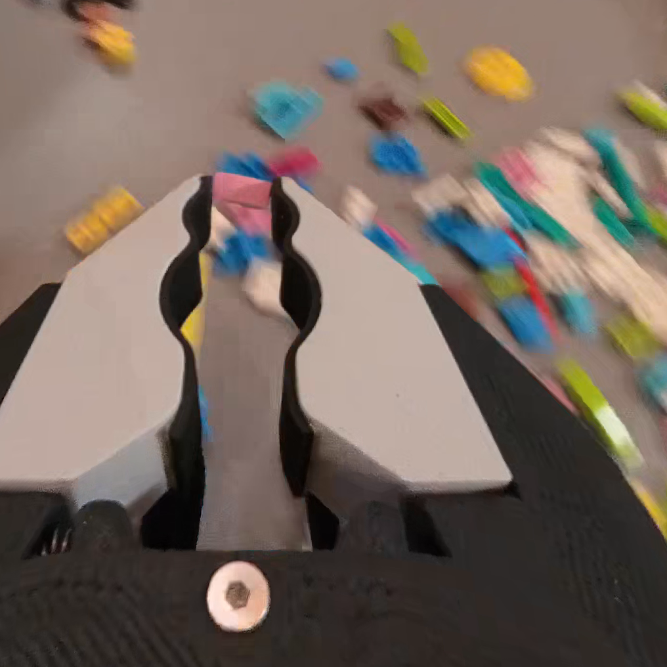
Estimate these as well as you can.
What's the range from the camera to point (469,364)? I'd estimate 8.6 cm.
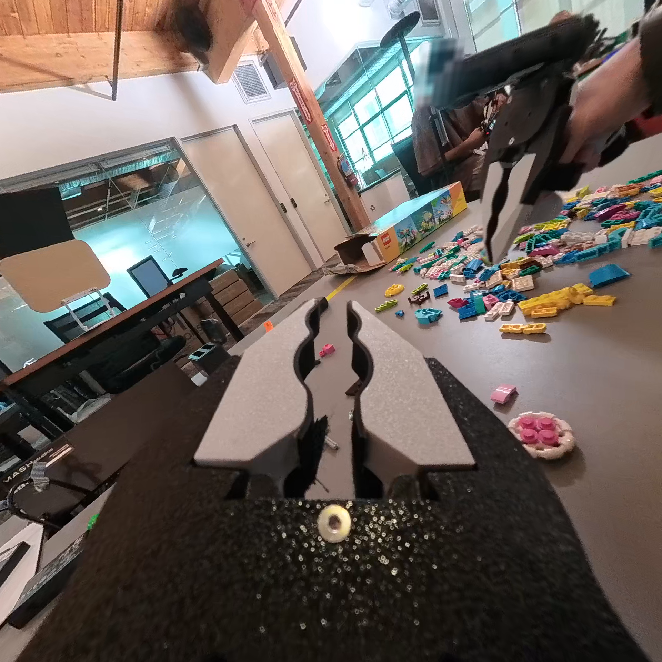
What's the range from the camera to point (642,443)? I'd estimate 12.7 cm.
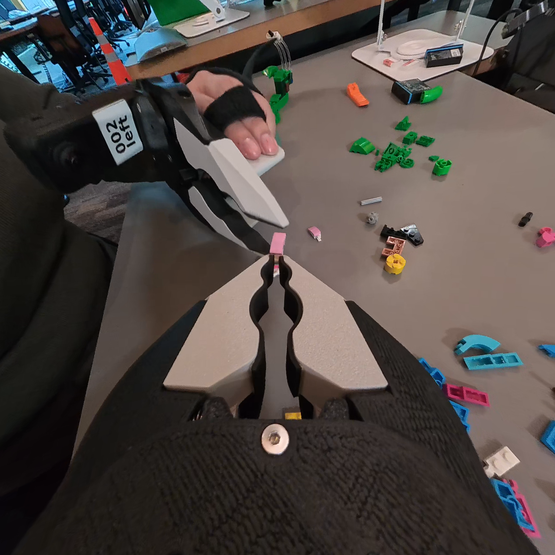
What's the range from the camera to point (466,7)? I'd estimate 242.1 cm.
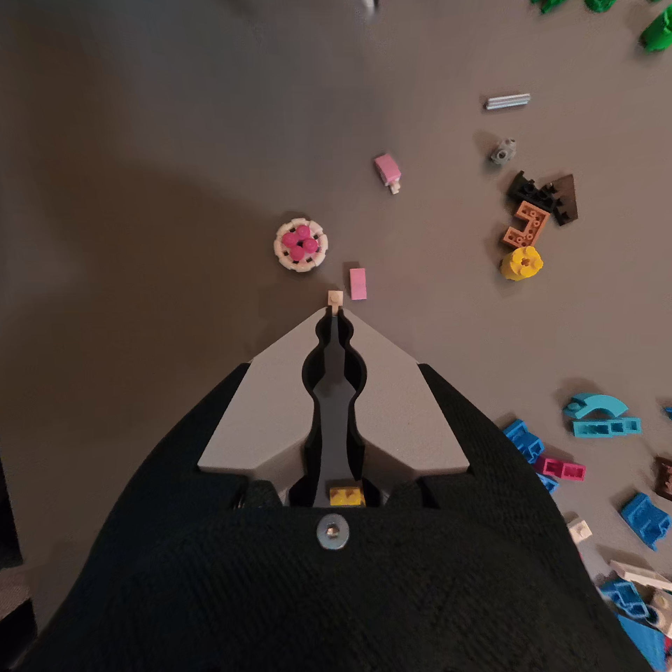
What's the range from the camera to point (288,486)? I'd estimate 7.5 cm.
